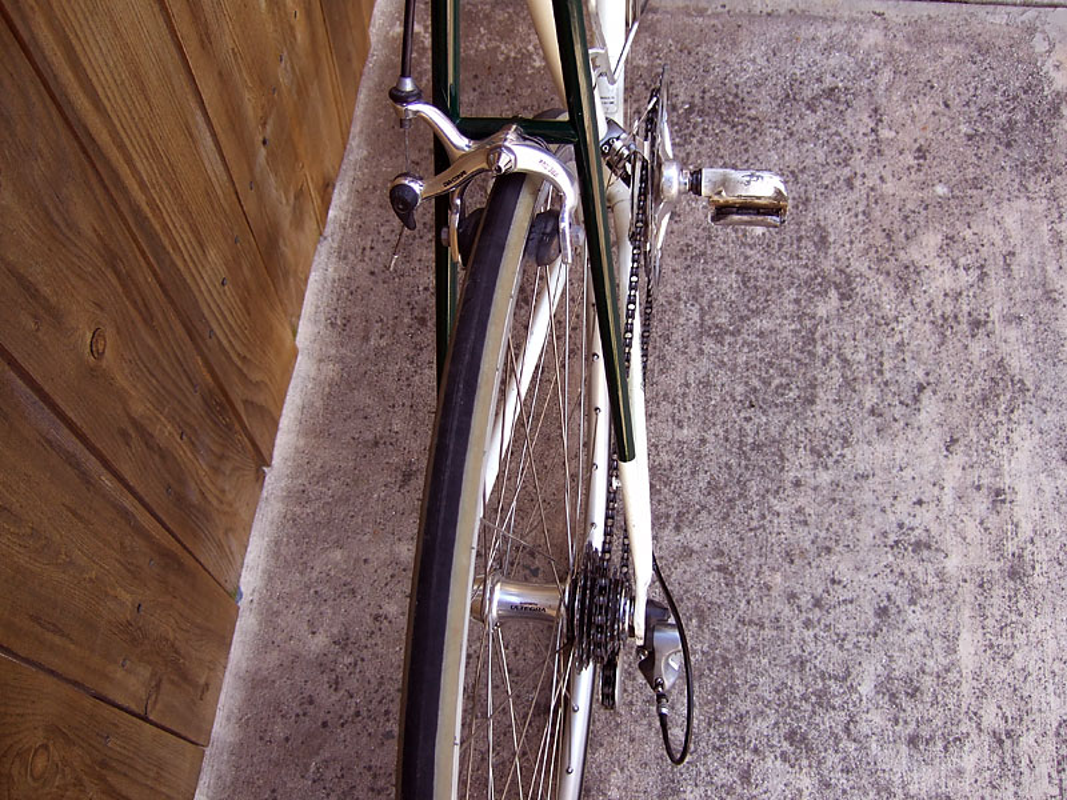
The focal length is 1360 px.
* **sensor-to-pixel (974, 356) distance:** 121.3 cm.
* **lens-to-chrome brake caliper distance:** 75.4 cm.
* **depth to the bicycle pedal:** 100.4 cm.
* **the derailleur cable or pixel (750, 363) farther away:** Pixel (750, 363).
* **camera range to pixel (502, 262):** 76.4 cm.
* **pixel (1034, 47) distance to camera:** 134.0 cm.
